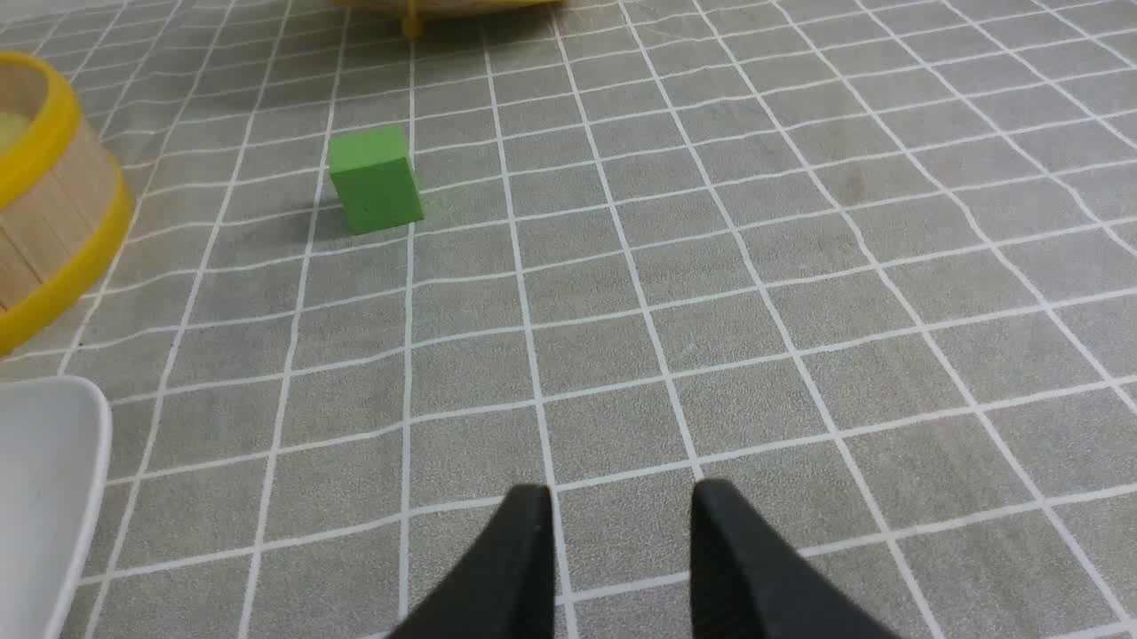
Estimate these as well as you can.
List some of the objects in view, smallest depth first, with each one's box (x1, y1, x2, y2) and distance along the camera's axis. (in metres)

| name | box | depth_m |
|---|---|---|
| white plate | [0, 377, 111, 639] | 0.288 |
| yellow and wooden container | [0, 51, 133, 357] | 0.370 |
| green block | [329, 126, 423, 234] | 0.371 |

